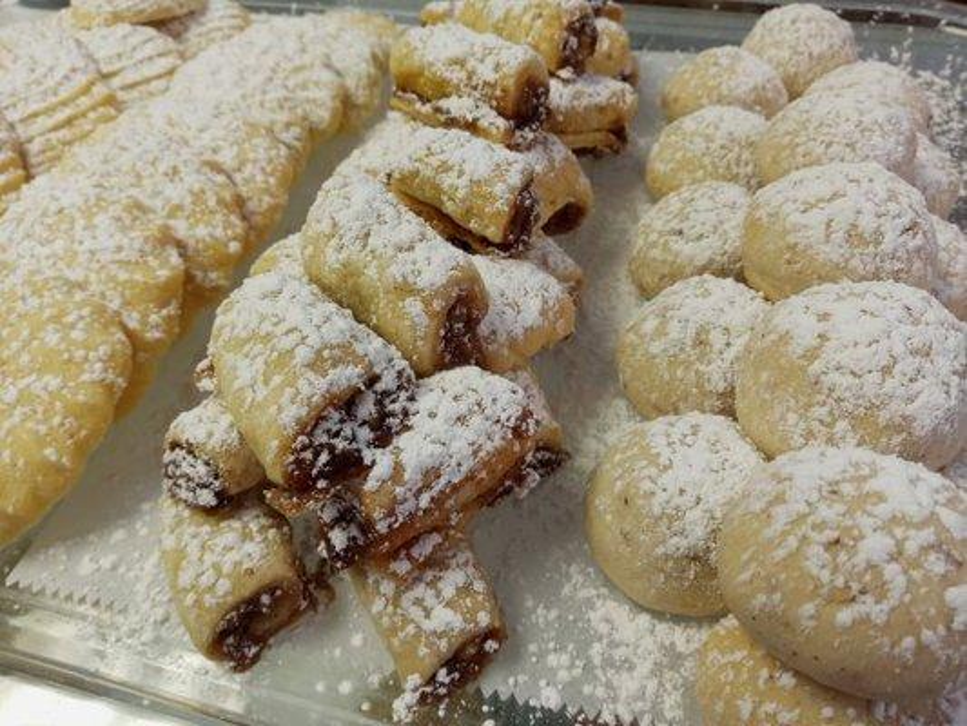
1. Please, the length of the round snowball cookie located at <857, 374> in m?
~0.040 m.
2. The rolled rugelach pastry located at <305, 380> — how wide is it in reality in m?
~0.028 m.
